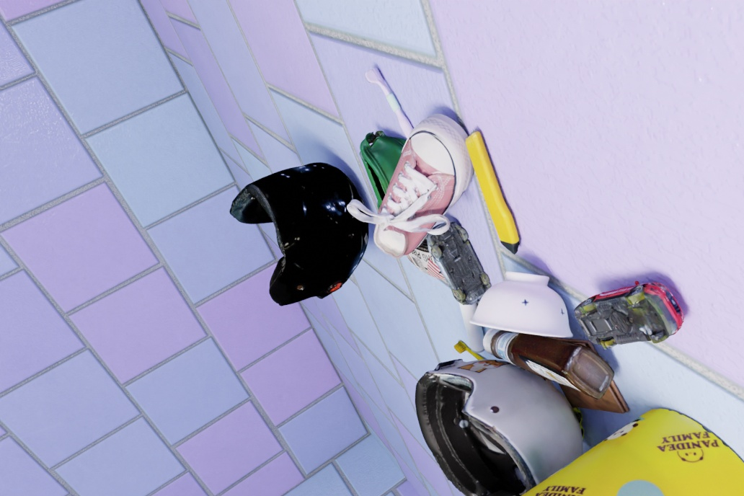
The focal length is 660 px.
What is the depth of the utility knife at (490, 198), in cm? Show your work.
Opposite edges: (470, 133), (516, 252)
Physical size across the line of sight ≈ 14.3 cm
Size in pixels = sqrt((516 - 470)^2 + (252 - 133)^2) = 128 px
Distance = focal length * physical size / size in pixels = 660 * 14.3 / 128 = 73.7 cm
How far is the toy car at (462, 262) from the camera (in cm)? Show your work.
Opposite edges: (442, 233), (477, 303)
Physical size across the line of sight ≈ 10.7 cm
Size in pixels = sqrt((477 - 442)^2 + (303 - 233)^2) = 78 px
Distance = focal length * physical size / size in pixels = 660 * 10.7 / 78 = 90.5 cm
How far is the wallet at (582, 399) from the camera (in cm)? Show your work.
Opposite edges: (573, 339), (618, 413)
Physical size across the line of sight ≈ 10.5 cm
Size in pixels = sqrt((618 - 573)^2 + (413 - 339)^2) = 87 px
Distance = focal length * physical size / size in pixels = 660 * 10.5 / 87 = 79.7 cm
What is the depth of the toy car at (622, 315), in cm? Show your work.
Opposite edges: (584, 332), (677, 302)
Physical size across the line of sight ≈ 9.0 cm
Size in pixels = sqrt((677 - 584)^2 + (332 - 302)^2) = 98 px
Distance = focal length * physical size / size in pixels = 660 * 9.0 / 98 = 60.6 cm
